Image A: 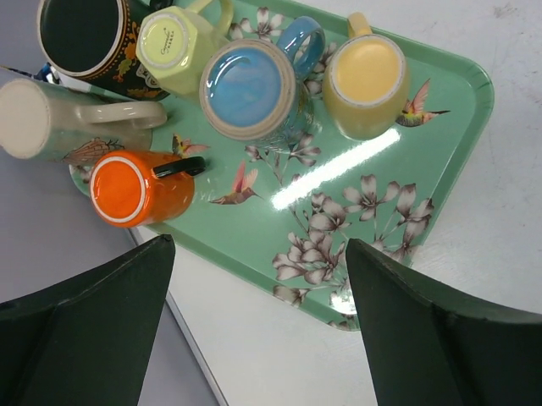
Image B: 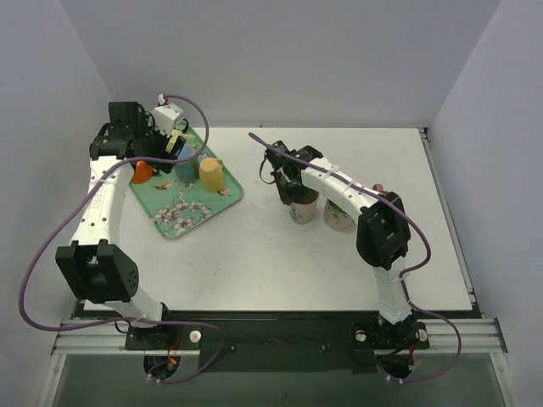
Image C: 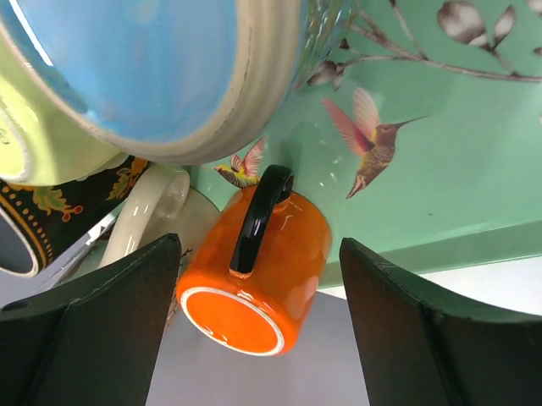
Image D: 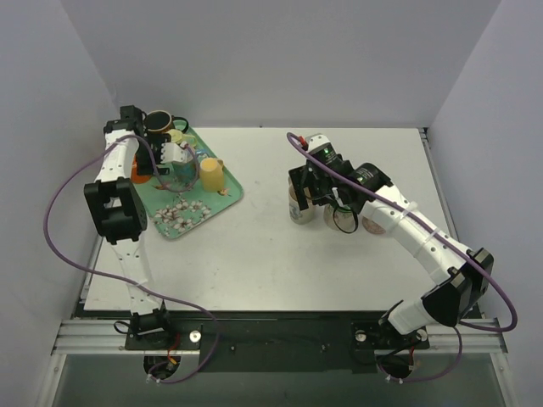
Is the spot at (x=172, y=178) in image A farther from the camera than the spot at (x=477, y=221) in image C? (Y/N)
Y.
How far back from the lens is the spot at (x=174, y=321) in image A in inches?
18.9 in.
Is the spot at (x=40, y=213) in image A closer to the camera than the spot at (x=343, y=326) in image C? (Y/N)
N.
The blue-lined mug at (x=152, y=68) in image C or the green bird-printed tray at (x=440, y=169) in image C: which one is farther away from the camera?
The green bird-printed tray.
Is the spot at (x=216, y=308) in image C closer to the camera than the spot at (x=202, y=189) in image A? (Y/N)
Y.
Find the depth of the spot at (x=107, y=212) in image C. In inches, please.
8.9 in.
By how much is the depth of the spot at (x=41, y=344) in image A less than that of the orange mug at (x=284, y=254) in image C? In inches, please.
5.1 in.
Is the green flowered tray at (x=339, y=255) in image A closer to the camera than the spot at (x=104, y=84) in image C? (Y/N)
N.
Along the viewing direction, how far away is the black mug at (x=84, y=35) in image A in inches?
12.3 in.
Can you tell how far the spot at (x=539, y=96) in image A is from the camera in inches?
12.5 in.
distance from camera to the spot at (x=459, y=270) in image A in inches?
13.8 in.
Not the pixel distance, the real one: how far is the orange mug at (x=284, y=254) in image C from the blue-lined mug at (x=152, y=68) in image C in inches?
5.6 in.
